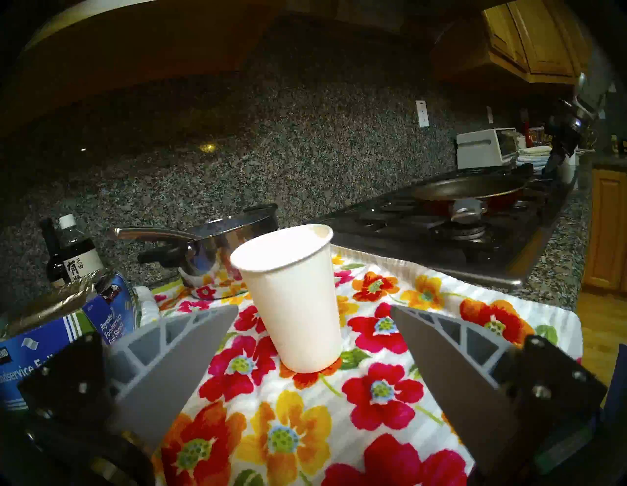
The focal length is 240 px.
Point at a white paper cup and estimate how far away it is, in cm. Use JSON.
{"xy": [286, 267], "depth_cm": 14.9}
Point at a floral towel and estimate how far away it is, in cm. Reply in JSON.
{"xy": [362, 420], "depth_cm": 13.9}
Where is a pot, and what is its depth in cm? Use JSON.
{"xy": [201, 250], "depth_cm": 33.3}
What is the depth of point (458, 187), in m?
0.50
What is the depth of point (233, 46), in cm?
45.6
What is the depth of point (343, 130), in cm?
75.2
